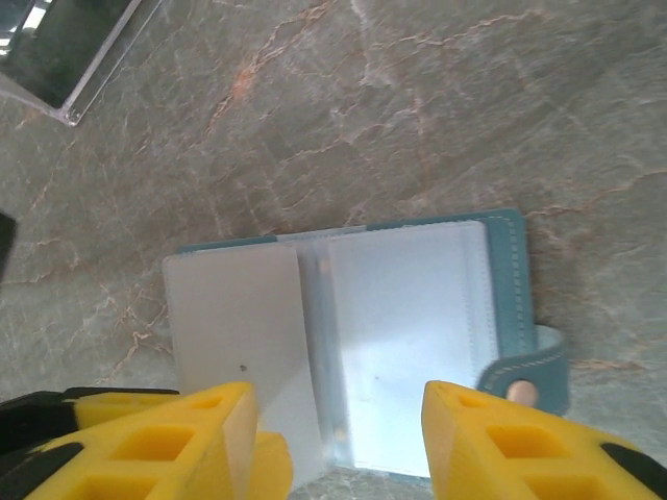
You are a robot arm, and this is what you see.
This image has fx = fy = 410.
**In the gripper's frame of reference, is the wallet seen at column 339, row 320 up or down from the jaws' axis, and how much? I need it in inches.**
down 1.0

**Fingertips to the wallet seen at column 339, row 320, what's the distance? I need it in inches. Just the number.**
2.8

